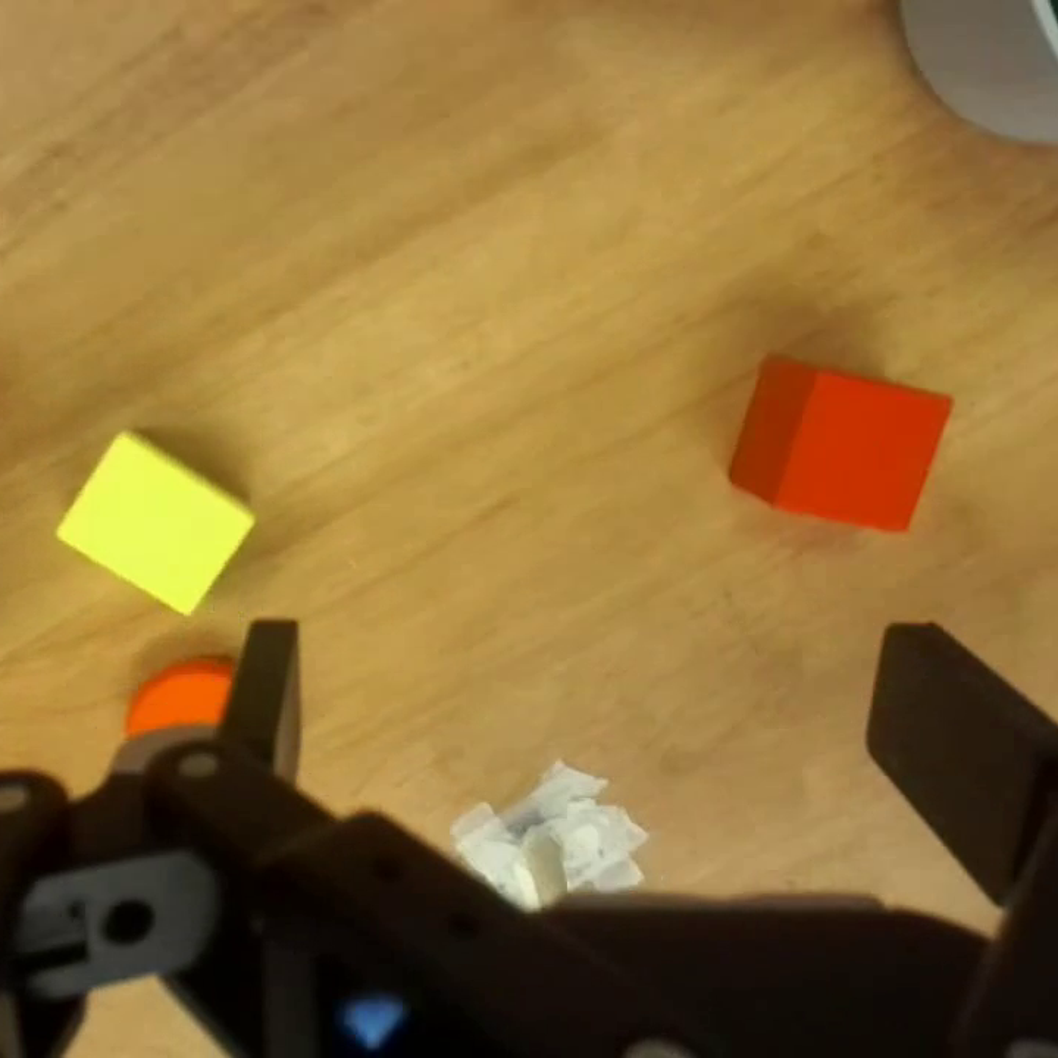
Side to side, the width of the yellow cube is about 3.4 cm.
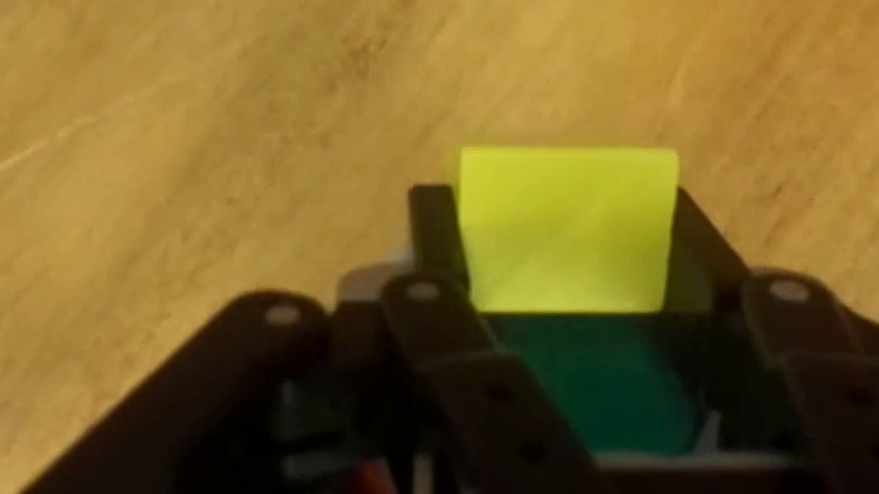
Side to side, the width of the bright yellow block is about 3.4 cm.
